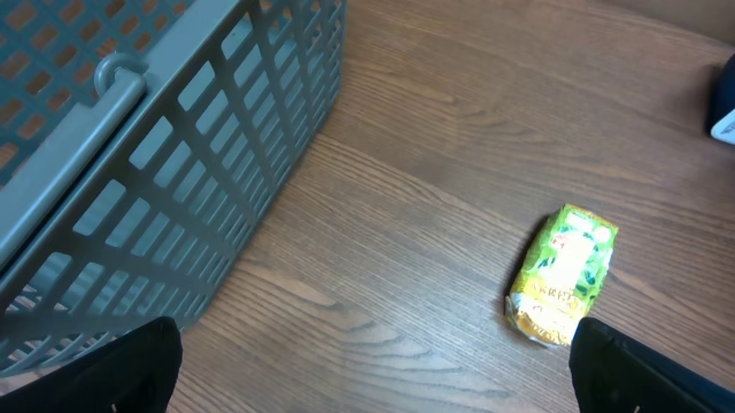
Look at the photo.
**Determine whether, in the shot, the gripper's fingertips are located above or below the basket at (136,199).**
Below.

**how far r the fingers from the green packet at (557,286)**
30.8 cm.

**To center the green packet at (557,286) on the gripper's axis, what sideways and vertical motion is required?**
17.5 cm to the right and 14.6 cm down.

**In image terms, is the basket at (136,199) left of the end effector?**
Yep.

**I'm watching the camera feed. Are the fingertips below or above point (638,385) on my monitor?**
Above.

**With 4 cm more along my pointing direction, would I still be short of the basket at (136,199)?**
Yep.

